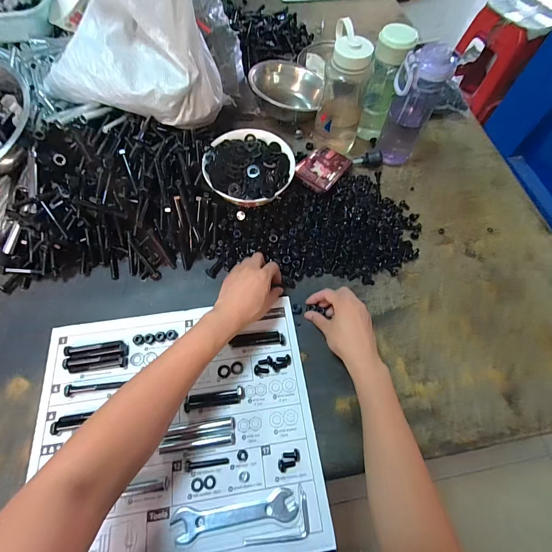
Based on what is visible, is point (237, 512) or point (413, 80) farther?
point (413, 80)

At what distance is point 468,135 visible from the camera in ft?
2.33

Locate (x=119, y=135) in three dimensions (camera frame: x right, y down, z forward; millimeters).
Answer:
(-262, -236, 511)

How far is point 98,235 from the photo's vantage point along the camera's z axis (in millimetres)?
507

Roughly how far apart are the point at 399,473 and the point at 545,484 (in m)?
1.17

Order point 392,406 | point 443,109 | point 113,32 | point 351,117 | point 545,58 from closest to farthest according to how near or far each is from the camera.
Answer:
point 392,406
point 113,32
point 351,117
point 443,109
point 545,58

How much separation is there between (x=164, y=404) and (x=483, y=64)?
231.0 cm

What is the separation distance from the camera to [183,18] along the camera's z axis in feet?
1.48

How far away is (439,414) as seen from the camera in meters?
0.44

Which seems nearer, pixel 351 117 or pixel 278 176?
pixel 278 176

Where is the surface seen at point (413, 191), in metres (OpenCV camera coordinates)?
(0.287, -0.178, 0.637)

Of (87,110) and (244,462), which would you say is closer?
(244,462)

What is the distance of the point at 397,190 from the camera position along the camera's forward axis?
2.086 feet

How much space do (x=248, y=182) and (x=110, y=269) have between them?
11.60 inches

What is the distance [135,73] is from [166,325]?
42.0 cm

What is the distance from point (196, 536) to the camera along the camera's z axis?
1.214 ft

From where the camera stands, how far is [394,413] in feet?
1.22

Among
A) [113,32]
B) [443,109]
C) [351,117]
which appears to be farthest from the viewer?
[443,109]

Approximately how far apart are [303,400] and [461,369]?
251mm

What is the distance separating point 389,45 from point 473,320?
499 millimetres

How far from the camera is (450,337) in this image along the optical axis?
1.624 feet

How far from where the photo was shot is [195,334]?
14.89 inches

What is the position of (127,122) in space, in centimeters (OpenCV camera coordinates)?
(-25.6, -26.3, 52.1)
